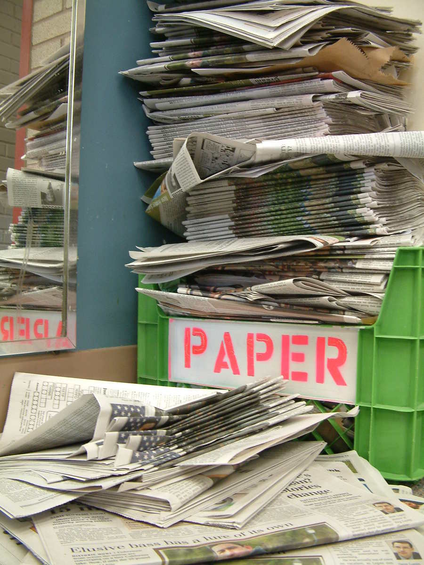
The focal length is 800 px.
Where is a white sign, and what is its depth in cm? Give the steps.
Location: (265, 355)
Endpoints: (169, 347), (356, 364)
Apparent size = √((356 - 169)² + (364 - 347)²) = 188 px
Physical size ≈ 28.0 cm
Distance from the camera = focal length × physical size / apparent size = 800 × 28.0 / 188 = 119.1 cm
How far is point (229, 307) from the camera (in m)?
1.204
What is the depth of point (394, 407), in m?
1.080
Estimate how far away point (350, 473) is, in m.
1.057
